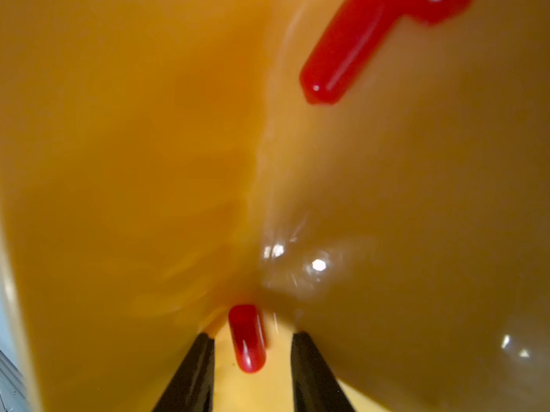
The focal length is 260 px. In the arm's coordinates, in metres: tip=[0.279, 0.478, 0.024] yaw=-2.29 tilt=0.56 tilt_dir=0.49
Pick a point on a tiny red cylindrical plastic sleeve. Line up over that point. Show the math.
Tiny red cylindrical plastic sleeve: at (246, 340)
Going straight down, the gripper lands at: (256, 338)
Gap right in the image: about -0.004 m
Gap up in the image: about -0.001 m
Image right, in the arm's axes = (cos(yaw), sin(yaw)) = (cos(-2.29), sin(-2.29)) = (-0.659, -0.752)
Image up, in the arm's axes = (-sin(yaw), cos(yaw)) = (0.752, -0.659)
Move = gap right * image right + gap up * image up = -0.004 * (-0.659, -0.752) + (-0.001) * (0.752, -0.659) = (0.002, 0.004) m
Target = tip + move = (0.279, 0.478) + (0.002, 0.004) = (0.281, 0.482) m
Distance to move = sqrt(0.002^2 + 0.004^2) = 0.004 m
Lined up to begin with (within 0.02 m)? 0.004 < 0.02, so yes
